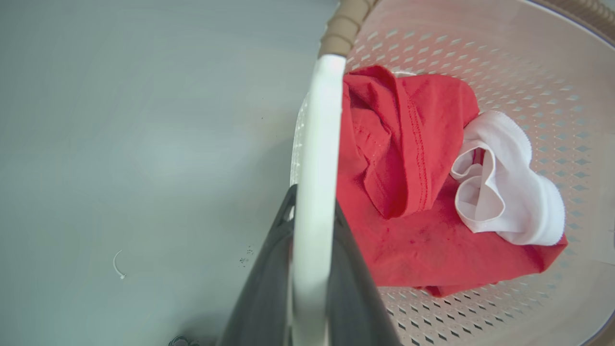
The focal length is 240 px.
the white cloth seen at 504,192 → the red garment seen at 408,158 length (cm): 8.9
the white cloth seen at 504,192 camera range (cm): 17.8
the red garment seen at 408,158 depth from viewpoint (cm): 16.1
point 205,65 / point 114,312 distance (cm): 31.7
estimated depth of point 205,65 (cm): 29.8
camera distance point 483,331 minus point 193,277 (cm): -10.3
